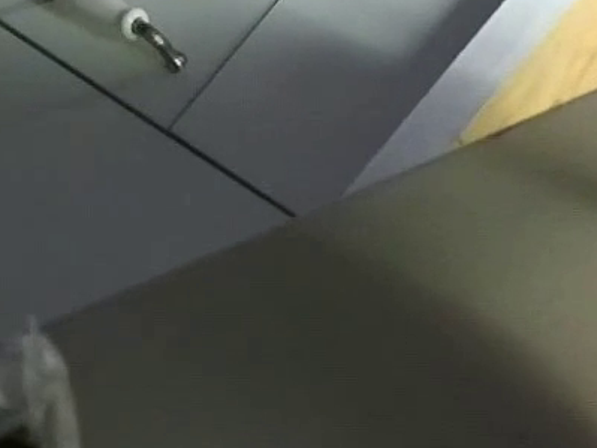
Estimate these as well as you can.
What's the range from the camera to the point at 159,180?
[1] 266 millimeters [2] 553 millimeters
[2]
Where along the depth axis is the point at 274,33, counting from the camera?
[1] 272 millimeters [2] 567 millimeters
[2]
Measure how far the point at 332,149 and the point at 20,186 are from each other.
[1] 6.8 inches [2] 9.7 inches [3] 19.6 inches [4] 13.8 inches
[1]
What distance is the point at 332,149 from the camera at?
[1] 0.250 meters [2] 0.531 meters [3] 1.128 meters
[2]
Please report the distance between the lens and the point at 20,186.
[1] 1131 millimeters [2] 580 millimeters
[2]
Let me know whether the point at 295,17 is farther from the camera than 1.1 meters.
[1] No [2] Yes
[1]
